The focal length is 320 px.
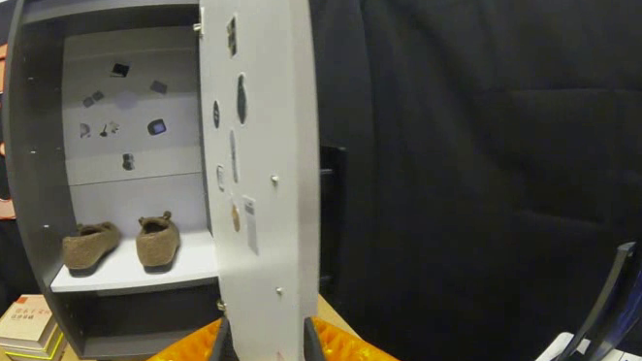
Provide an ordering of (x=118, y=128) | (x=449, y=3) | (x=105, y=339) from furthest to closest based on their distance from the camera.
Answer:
1. (x=449, y=3)
2. (x=118, y=128)
3. (x=105, y=339)

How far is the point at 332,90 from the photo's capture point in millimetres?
1157

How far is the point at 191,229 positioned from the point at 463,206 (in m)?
0.881

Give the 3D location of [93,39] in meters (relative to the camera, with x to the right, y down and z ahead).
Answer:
(-0.579, -0.448, 0.606)

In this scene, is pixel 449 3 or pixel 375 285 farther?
pixel 375 285

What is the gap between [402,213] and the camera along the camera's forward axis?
4.141 feet

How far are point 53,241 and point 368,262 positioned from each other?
1191 millimetres

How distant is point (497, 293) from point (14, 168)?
1330mm

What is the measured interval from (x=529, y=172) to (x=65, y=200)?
127.5cm

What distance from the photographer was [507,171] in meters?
0.891

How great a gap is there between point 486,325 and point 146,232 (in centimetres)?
113.8

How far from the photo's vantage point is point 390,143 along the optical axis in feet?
4.166

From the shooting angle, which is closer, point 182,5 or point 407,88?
point 182,5

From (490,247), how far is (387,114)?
2.301 feet

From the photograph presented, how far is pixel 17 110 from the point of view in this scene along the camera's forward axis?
34.5cm

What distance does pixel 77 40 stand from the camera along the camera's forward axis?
1.905ft

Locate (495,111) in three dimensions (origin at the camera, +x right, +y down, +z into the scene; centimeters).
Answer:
(57.3, -25.5, 90.1)

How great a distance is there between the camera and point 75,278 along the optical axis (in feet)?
1.415

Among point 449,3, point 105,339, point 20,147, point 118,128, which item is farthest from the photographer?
point 449,3

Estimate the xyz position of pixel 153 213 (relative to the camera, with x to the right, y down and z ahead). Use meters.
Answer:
(-0.431, 0.099, 0.740)

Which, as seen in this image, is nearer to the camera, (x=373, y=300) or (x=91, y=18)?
(x=91, y=18)

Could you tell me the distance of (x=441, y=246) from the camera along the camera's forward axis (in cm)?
111.8

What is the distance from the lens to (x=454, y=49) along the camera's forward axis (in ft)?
3.202
